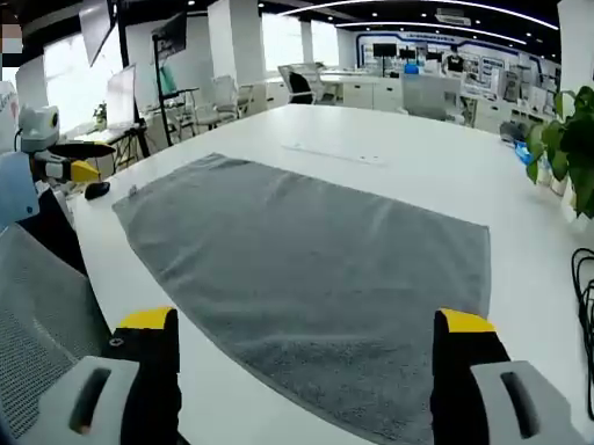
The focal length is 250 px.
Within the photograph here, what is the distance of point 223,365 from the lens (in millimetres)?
200

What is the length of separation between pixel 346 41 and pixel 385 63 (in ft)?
5.842

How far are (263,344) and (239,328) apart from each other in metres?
0.033

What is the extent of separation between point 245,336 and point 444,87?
2648mm

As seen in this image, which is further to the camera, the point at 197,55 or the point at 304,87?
the point at 197,55

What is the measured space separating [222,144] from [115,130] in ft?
1.680

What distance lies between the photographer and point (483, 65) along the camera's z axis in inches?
142.41

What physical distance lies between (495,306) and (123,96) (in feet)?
3.978

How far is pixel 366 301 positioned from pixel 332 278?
0.165ft

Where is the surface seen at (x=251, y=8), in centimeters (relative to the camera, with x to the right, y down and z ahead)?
(-93.1, -417.2, 336.9)

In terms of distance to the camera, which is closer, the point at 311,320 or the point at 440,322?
the point at 440,322

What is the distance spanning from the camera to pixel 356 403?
162 millimetres

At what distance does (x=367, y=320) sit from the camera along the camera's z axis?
0.230 metres

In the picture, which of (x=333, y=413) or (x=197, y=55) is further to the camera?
(x=197, y=55)

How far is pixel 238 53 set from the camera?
3.638 meters

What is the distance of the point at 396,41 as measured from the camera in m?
5.017

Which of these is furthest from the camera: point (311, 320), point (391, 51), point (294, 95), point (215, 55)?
point (391, 51)

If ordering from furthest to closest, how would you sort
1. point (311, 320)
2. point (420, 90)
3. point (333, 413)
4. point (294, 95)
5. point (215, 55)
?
1. point (215, 55)
2. point (294, 95)
3. point (420, 90)
4. point (311, 320)
5. point (333, 413)

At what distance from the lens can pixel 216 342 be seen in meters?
0.221

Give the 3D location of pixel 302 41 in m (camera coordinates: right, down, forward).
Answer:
(0.130, -4.929, 5.336)

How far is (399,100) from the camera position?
7.431 feet

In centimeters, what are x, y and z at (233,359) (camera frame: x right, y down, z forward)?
(-6.1, 13.4, 20.5)

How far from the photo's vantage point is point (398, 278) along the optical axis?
268mm
